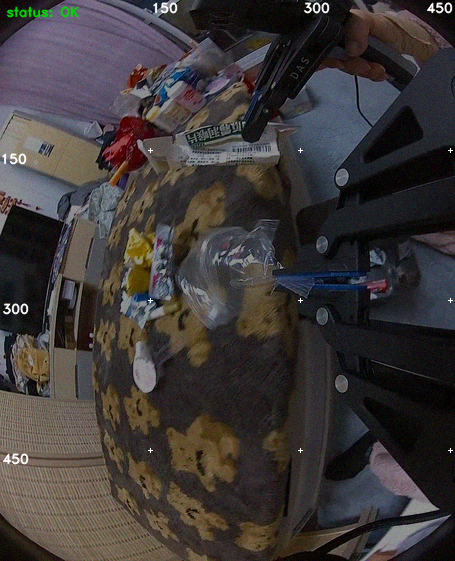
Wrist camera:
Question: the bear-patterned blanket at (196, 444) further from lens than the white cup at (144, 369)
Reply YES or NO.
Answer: NO.

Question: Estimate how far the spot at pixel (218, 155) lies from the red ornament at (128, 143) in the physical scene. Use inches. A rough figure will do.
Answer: Roughly 21 inches.

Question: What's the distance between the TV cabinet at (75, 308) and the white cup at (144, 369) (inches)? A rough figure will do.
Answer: Roughly 57 inches.

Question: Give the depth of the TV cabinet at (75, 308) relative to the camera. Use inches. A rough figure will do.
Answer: Roughly 52 inches.

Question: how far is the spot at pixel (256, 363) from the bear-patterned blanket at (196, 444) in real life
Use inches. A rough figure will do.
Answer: Roughly 6 inches.

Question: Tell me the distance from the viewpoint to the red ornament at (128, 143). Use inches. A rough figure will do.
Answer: Roughly 21 inches.

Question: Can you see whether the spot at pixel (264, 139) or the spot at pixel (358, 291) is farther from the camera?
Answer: The spot at pixel (264, 139).

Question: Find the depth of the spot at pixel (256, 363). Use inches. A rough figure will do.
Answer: Roughly 8 inches.

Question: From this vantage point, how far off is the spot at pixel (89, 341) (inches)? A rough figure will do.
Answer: Roughly 54 inches.

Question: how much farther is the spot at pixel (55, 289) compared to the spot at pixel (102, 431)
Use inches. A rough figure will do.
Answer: Roughly 31 inches.

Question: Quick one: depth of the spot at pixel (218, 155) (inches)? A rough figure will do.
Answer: Roughly 7 inches.

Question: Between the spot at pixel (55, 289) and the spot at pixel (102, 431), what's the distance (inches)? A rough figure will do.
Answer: Roughly 49 inches.

